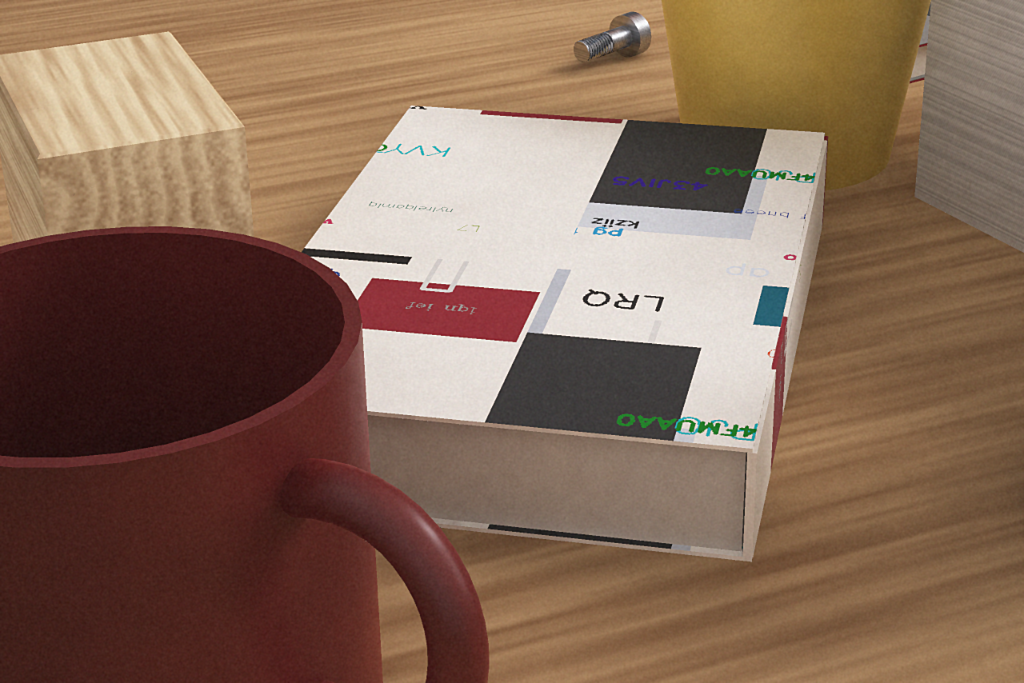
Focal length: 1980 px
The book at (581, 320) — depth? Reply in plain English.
The camera sees the book at (581, 320) at a depth of 18.2 inches.

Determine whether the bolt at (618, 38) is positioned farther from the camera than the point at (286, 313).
yes

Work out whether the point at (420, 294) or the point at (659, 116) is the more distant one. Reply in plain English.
Between the point at (420, 294) and the point at (659, 116), the greater distance from the camera belongs to the point at (659, 116).

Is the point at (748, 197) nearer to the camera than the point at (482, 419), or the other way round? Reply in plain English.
Of the two, the point at (482, 419) and the point at (748, 197), the one nearest the camera is the point at (482, 419).

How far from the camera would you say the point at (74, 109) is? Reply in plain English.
The estimated depth of the point at (74, 109) from the camera is 19.1 inches.

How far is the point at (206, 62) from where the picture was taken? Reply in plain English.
In this image, the depth of the point at (206, 62) is roughly 27.9 inches.

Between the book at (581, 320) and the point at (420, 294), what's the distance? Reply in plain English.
The estimated distance from the point at (420, 294) to the book at (581, 320) is 1.6 inches.

